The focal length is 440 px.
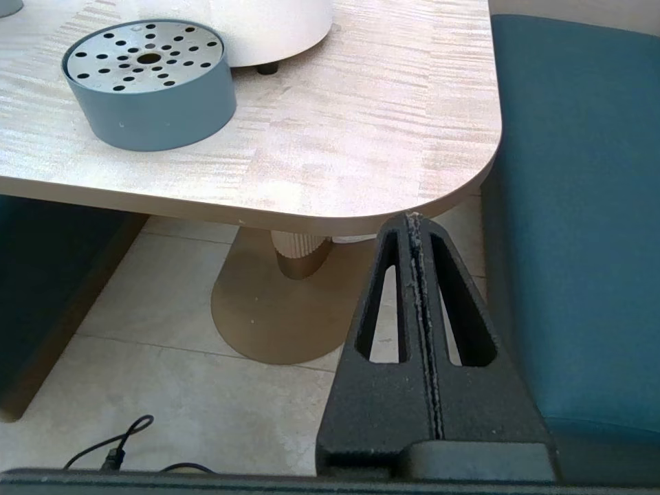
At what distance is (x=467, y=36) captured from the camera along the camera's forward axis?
0.44 meters

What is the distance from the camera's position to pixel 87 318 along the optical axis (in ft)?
3.49

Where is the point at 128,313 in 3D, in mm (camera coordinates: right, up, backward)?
(-461, -152, -1065)

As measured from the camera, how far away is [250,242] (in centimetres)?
119.1

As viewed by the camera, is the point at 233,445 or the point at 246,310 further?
the point at 246,310

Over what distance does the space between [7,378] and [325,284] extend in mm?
639

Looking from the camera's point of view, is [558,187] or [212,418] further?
[212,418]

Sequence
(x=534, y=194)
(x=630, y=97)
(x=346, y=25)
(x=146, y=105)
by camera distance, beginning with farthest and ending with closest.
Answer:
(x=630, y=97), (x=534, y=194), (x=346, y=25), (x=146, y=105)

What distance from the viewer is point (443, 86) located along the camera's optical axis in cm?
38.3

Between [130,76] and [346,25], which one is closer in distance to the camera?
[130,76]

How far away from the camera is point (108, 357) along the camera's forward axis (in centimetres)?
99.5

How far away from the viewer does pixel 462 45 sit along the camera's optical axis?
16.83 inches

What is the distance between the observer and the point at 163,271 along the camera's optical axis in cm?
113.4

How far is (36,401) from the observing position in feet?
3.11

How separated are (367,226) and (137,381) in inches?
32.68

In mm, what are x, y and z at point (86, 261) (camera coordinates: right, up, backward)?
(-534, -31, -1026)

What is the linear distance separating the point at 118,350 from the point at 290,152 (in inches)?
33.17

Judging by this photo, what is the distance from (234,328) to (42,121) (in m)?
0.71

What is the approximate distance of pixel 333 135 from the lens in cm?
35.3

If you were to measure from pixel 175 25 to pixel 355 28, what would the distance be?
0.612 feet

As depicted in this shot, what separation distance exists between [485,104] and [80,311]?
989 mm

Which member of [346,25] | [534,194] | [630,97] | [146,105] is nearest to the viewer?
[146,105]

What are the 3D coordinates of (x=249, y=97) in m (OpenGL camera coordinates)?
(-0.071, 0.134, -0.403)
